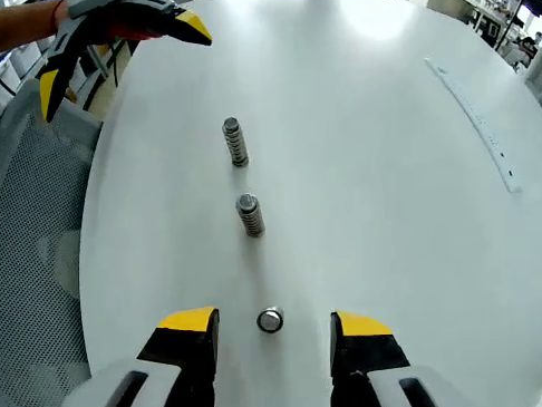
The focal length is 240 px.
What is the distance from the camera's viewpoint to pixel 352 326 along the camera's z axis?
0.087m

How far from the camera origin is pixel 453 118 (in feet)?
0.854

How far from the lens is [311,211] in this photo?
211 mm

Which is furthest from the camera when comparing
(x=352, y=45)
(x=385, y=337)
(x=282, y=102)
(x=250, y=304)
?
(x=352, y=45)

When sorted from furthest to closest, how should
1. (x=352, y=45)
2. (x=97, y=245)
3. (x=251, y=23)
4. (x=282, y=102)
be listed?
(x=251, y=23), (x=352, y=45), (x=282, y=102), (x=97, y=245)

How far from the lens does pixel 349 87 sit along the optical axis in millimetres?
277

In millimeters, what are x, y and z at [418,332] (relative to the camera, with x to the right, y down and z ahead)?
(135, 118, 161)

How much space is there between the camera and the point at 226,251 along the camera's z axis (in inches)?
7.84

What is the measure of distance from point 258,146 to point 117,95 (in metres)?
0.269

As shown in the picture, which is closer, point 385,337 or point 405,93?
point 385,337

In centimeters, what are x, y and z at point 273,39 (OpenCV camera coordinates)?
(0.6, -27.7, 33.1)

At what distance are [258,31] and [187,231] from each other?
0.367 metres

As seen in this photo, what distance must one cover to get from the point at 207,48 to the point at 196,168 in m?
0.247

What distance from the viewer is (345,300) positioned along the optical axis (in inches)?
7.07

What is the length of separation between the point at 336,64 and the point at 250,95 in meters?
0.145

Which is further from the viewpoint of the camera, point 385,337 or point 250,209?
point 250,209

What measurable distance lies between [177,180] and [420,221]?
0.822 ft

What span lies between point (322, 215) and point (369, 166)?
0.077 meters

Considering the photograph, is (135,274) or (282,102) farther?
(282,102)

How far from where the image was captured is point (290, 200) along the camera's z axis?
21.6cm

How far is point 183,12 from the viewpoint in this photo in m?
0.167

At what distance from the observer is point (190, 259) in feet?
0.645

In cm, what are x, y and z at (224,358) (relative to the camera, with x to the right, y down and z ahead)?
(-3.8, 12.8, 16.3)
